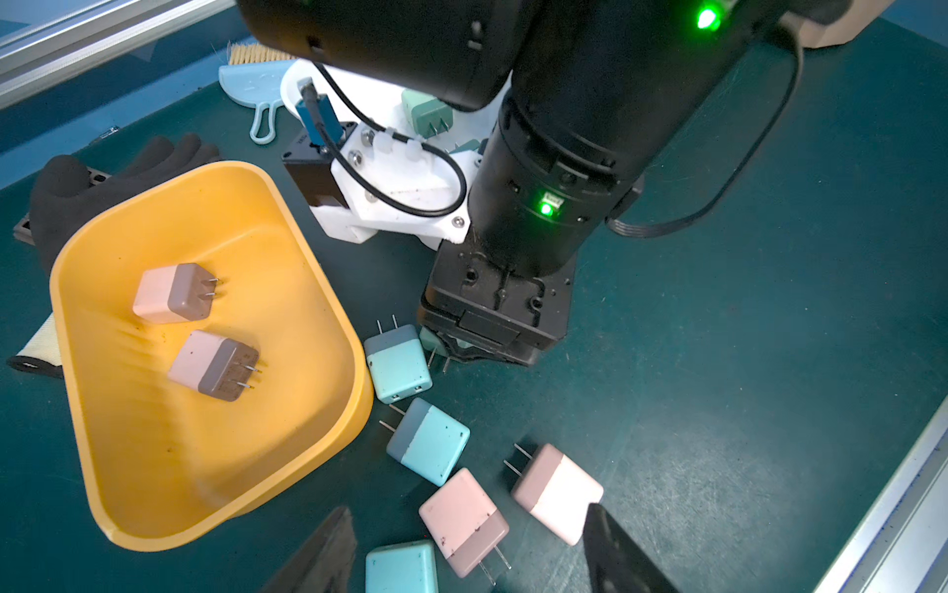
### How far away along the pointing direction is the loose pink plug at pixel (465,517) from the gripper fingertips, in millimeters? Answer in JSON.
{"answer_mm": 67}

